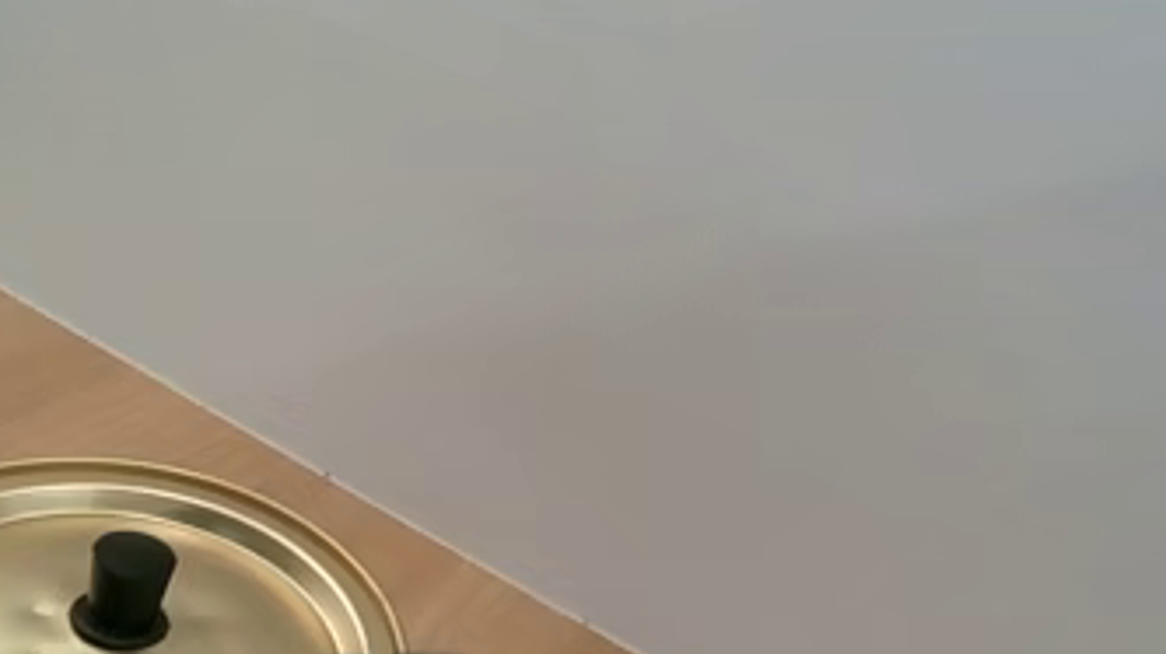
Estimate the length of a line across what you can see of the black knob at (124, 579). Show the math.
Actual span: about 3.3 cm
Opposite edges: (114, 649), (132, 532)
Span in pixels = sqrt((132 - 114)^2 + (649 - 532)^2) = 118 px
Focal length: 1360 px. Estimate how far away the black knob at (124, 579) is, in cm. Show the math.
Depth = focal length * actual span / span in pixels = 1360 * 3.3 / 118 = 38.0 cm
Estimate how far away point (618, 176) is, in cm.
51.8
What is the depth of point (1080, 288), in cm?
45.6
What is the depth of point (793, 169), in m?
0.49
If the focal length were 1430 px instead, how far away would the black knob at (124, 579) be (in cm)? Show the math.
Depth = focal length * actual span / span in pixels = 1430 * 3.3 / 118 = 40.0 cm
